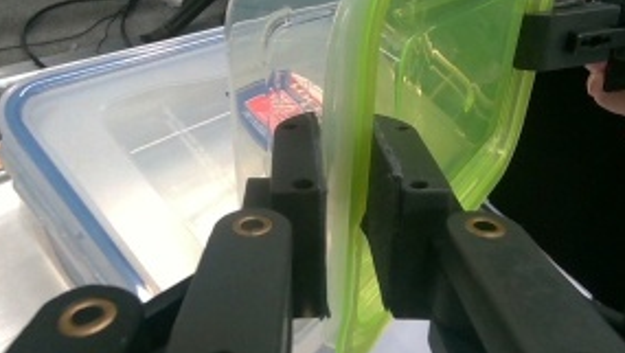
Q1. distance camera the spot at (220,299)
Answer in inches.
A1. About 2.4 in

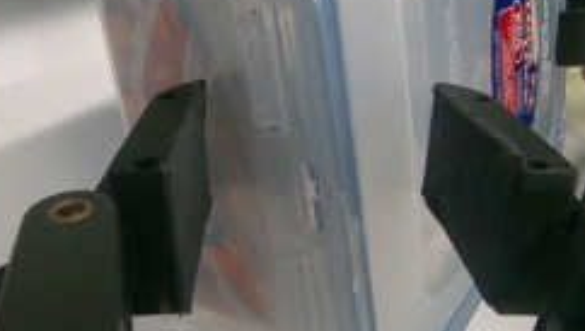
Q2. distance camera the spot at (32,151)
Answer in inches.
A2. About 6.0 in

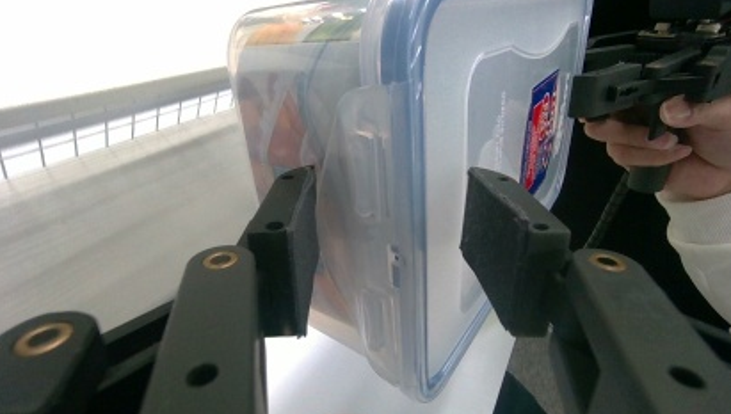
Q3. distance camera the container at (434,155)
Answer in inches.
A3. About 4.4 in

